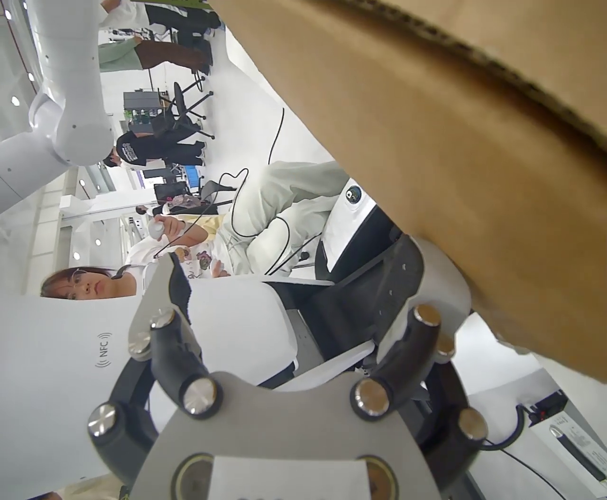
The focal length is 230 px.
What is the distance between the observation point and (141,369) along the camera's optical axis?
0.071 m

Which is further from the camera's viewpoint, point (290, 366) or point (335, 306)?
point (335, 306)

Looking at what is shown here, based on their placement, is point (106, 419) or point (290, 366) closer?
point (106, 419)

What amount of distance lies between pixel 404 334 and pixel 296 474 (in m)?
0.047

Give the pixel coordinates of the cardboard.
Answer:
[451, 117]

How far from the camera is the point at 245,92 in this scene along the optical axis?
191.2 centimetres

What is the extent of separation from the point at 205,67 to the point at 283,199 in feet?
9.638

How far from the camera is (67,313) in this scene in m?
0.250

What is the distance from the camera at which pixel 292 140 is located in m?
1.480

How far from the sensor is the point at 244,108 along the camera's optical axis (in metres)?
2.005

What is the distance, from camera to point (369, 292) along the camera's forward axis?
617 mm

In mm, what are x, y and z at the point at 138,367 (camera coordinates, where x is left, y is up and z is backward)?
(50, -41, -71)

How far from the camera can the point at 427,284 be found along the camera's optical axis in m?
0.078

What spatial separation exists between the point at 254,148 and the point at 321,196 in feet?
4.843

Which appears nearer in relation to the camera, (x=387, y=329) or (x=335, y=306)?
(x=387, y=329)

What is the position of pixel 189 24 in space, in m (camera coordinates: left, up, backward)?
(1.044, 2.212, -2.127)

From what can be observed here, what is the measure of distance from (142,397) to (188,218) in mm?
1121

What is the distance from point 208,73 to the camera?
2726 mm
